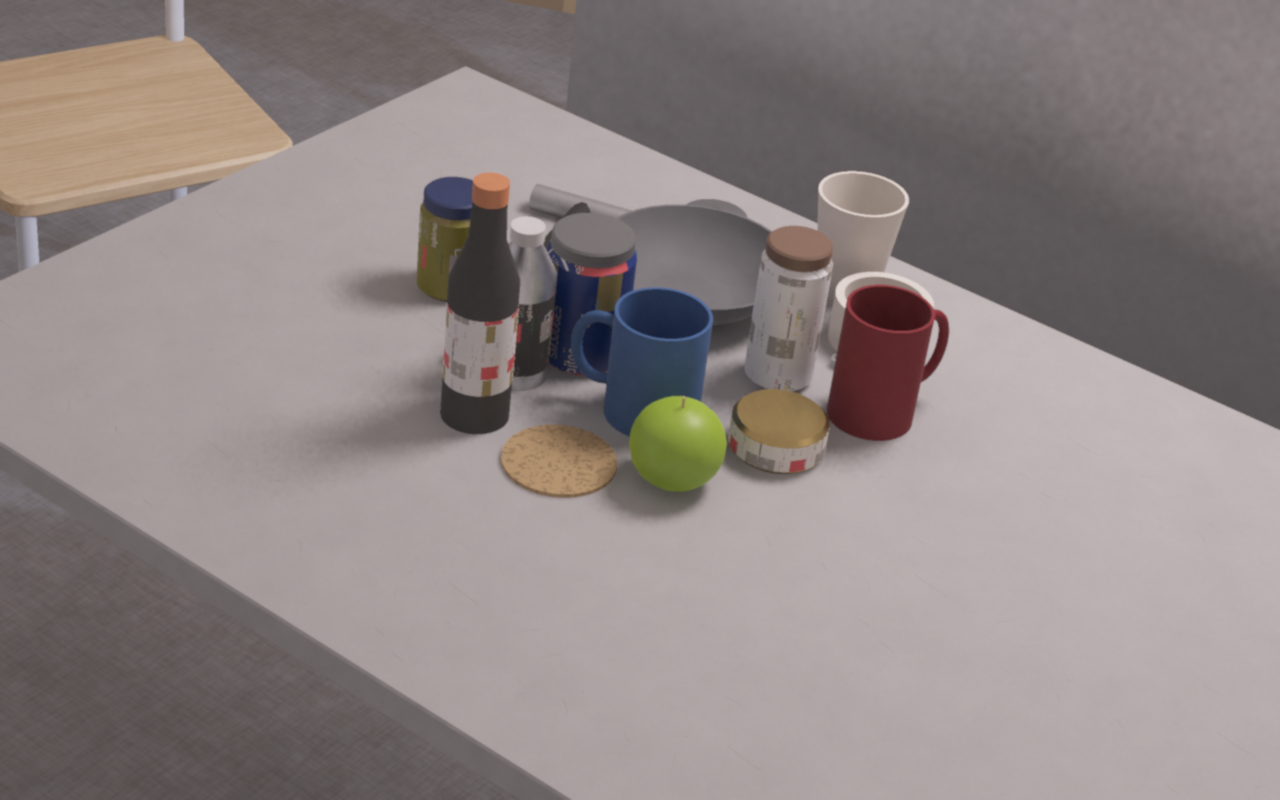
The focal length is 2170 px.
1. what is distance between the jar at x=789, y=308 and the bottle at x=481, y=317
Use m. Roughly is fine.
~0.3m
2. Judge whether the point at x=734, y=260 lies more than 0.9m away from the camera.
yes
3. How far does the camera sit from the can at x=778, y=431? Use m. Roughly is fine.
~1.8m
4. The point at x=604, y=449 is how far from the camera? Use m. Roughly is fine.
~1.8m
